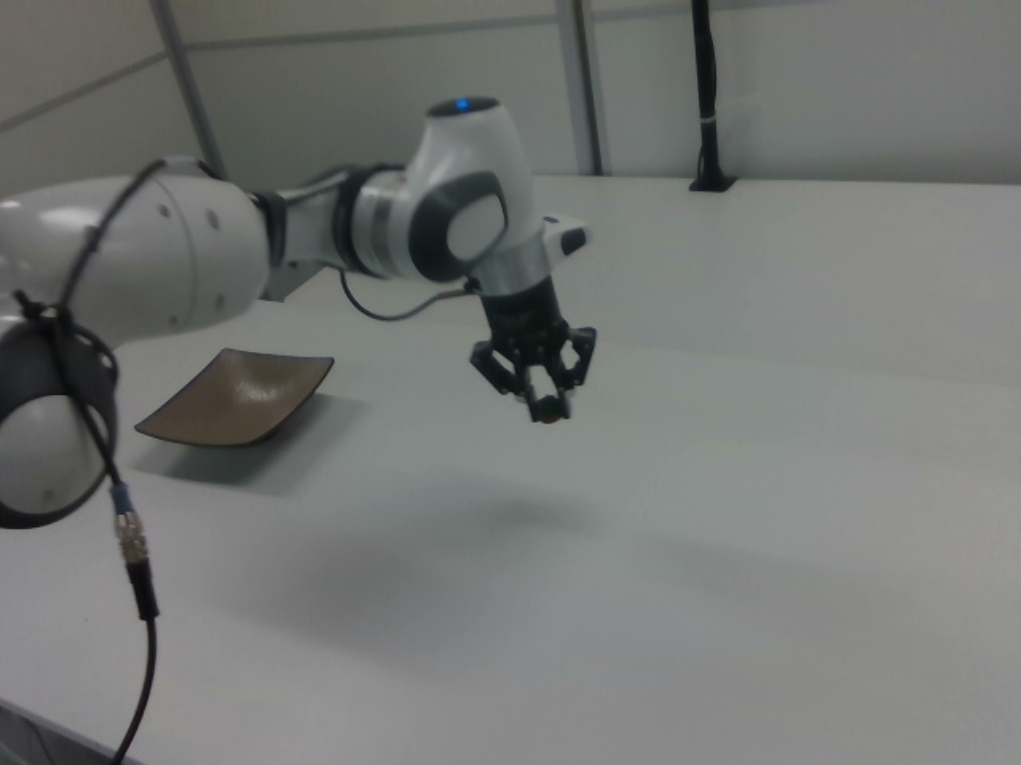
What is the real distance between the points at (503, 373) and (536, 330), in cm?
10.4
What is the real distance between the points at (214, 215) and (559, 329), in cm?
42.1
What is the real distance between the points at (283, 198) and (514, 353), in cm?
28.9
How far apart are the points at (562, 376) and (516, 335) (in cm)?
8.3
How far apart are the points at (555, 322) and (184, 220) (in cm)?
42.8
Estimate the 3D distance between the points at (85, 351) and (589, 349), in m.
0.535
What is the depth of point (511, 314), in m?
0.942
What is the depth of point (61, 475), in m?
0.530
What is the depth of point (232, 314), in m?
0.674
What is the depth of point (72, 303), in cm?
58.0
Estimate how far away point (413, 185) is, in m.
0.810
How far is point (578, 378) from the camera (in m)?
1.008
